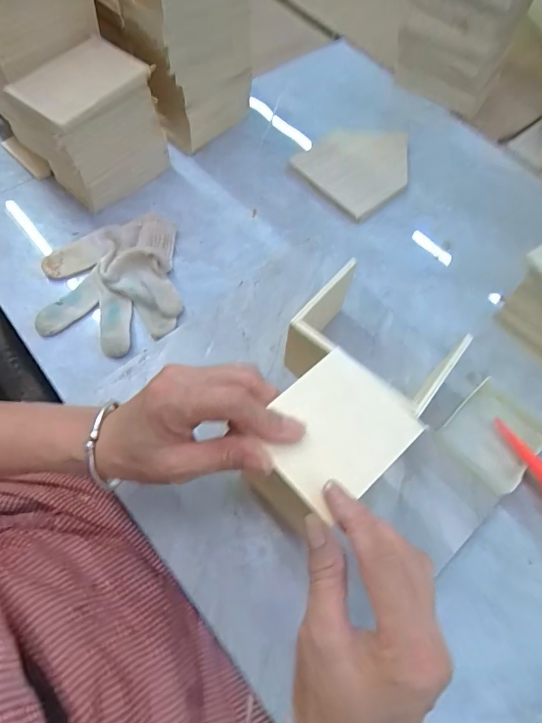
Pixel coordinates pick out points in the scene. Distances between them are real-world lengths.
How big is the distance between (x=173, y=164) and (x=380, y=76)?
0.32 m

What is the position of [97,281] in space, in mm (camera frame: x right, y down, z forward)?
(-176, -81, 432)

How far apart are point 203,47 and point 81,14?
12.2 centimetres

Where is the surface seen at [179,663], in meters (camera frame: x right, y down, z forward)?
(-0.070, 0.231, 0.326)

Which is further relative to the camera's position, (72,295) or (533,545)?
(72,295)

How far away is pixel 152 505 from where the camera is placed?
33.6cm

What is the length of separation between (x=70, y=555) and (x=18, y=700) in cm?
13.2

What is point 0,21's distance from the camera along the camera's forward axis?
1.179ft

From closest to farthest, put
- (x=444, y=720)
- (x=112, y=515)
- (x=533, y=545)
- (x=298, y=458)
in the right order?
(x=298, y=458), (x=444, y=720), (x=533, y=545), (x=112, y=515)

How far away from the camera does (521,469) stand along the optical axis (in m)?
0.35

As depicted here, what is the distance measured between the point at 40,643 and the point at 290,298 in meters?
0.34

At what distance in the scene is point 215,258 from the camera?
455 millimetres

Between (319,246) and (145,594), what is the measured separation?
0.37 metres

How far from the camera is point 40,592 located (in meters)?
0.30

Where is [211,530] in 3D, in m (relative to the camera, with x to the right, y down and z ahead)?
(-0.046, 0.131, 0.332)

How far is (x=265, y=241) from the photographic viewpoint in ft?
1.53

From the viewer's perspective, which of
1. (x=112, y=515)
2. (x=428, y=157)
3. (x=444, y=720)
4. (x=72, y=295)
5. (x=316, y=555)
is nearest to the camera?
(x=316, y=555)

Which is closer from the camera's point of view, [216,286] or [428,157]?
[216,286]

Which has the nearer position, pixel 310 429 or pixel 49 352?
pixel 310 429

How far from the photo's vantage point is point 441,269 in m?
0.47

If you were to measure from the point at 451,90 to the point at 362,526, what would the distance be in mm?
578

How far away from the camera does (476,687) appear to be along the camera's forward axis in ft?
0.98

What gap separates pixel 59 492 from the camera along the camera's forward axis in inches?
14.94
